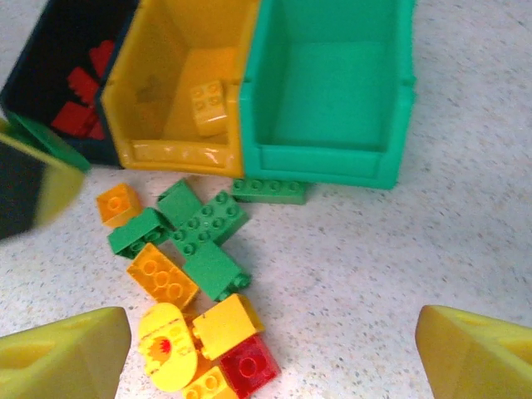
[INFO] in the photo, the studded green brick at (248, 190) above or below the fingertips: above
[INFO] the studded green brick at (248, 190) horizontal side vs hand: left
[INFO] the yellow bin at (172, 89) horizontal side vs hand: left
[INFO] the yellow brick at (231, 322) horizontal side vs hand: left
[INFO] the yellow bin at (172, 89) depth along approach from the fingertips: 0.302 m
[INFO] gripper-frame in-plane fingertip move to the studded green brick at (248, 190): 0.019 m to the left, 0.043 m down
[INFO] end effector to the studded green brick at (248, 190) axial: 0.189 m
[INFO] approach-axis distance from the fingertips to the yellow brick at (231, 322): 0.103 m
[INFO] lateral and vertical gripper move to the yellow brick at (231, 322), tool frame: 0.028 m to the left, 0.108 m down
